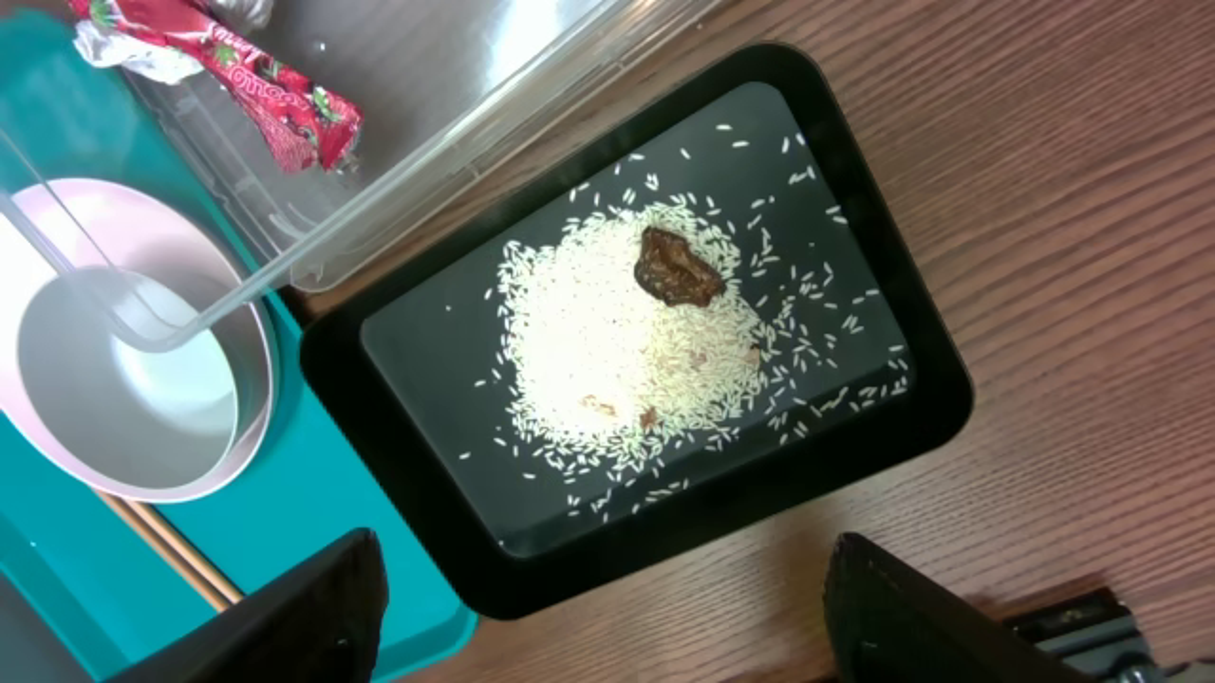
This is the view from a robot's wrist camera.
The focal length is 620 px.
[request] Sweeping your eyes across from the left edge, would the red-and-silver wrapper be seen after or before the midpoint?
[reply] before
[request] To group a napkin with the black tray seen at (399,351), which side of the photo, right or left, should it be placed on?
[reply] left
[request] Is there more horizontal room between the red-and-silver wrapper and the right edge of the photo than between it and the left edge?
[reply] yes
